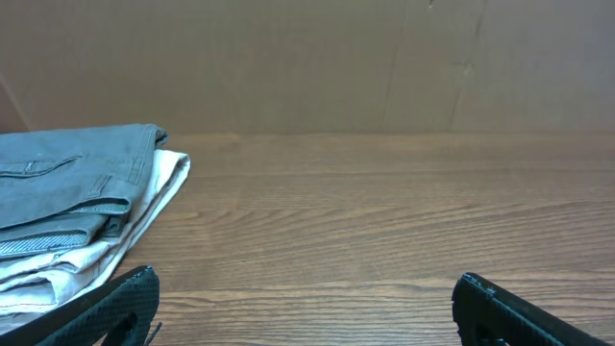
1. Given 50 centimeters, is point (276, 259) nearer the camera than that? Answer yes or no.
Yes.
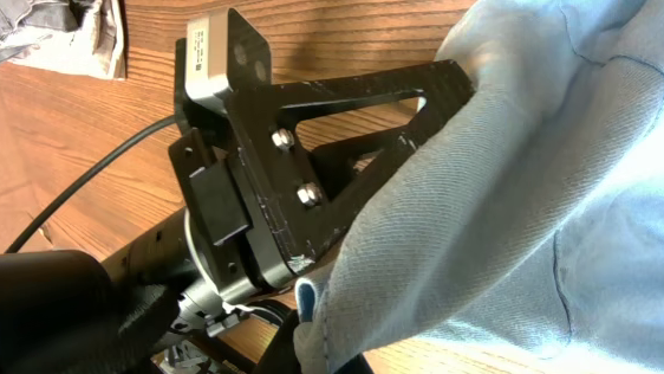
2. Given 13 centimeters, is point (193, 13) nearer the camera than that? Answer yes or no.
No.
